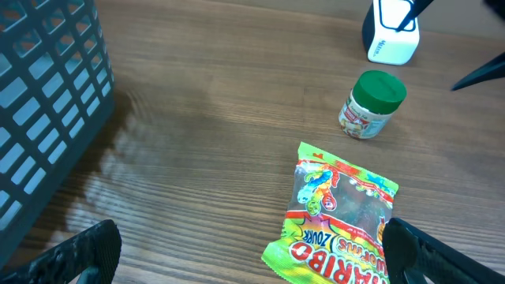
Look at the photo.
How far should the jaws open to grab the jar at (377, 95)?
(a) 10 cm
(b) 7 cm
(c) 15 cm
b
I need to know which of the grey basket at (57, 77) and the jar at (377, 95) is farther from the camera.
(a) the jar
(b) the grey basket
a
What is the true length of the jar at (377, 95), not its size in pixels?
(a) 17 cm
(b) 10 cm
b
